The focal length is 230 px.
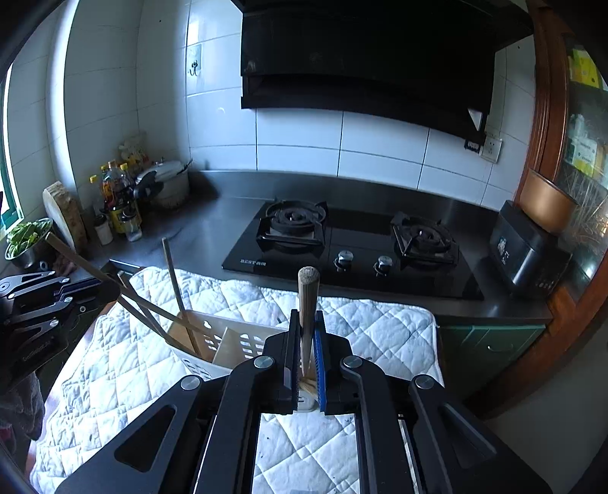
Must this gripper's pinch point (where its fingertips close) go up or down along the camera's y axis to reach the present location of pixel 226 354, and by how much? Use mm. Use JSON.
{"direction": "down", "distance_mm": 84}

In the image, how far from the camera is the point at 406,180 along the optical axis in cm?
82.6

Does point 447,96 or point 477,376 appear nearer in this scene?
point 447,96

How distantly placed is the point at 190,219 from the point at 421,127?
93.2 cm

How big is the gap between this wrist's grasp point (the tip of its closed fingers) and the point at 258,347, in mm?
197

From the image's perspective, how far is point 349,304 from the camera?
0.48m

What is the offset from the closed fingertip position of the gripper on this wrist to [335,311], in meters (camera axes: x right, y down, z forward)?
(0.064, 0.071, 0.337)

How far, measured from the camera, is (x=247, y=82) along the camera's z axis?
2.074 ft

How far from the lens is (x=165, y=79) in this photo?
67.2 centimetres

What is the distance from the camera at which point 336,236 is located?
73.5 centimetres

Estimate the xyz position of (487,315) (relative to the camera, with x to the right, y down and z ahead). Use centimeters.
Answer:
(50.2, 15.3, 47.7)

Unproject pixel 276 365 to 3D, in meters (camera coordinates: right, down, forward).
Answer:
(-0.010, 0.039, 0.079)

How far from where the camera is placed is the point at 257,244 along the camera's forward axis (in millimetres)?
681

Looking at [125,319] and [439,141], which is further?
[439,141]

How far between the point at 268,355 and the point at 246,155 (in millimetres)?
941

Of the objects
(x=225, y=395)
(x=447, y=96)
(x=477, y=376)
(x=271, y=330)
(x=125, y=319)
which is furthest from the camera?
(x=477, y=376)

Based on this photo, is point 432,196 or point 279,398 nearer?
point 279,398

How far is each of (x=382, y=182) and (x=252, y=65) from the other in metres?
0.66

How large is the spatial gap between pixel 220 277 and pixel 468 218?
0.98 metres

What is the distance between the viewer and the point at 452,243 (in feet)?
2.08

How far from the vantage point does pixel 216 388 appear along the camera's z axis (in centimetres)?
7.0

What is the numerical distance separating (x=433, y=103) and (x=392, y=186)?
0.36m

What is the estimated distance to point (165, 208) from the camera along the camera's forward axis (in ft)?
2.76

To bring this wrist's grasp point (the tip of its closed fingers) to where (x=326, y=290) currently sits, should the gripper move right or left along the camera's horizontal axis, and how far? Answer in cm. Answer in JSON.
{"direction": "right", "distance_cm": 5.3}

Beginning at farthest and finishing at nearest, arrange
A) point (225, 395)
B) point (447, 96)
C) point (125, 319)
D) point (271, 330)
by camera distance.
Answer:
point (447, 96) > point (125, 319) > point (271, 330) > point (225, 395)

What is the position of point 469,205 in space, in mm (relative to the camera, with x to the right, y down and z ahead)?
(703, -228, 789)

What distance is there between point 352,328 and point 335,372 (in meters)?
0.38
